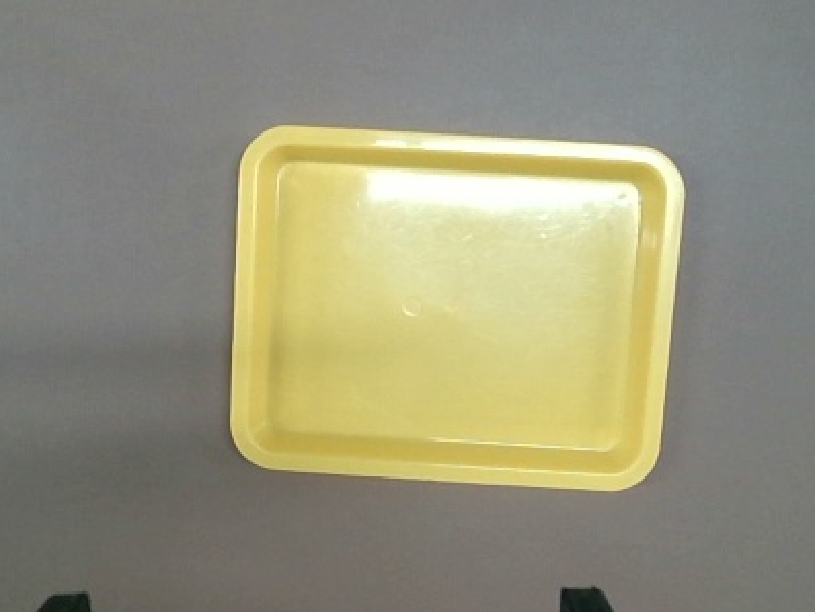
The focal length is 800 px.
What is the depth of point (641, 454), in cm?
61.2
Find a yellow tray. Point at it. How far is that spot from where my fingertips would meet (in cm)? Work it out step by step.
Where the fingertips would meet: at (328, 604), depth ≈ 16.4 cm
Yellow tray: at (454, 300), depth ≈ 63.0 cm
Ahead = object depth - fingertip depth = 63.0 - 16.4 = 46.6 cm
Right of the fingertips ≈ 7.0 cm
Down from the fingertips ≈ -7.1 cm
Distance = √(ahead² + right² + down²) = √(46.6² + 7.0² + (-7.1)²) = 47.7 cm
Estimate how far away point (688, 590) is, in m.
0.65
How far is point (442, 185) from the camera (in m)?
0.62
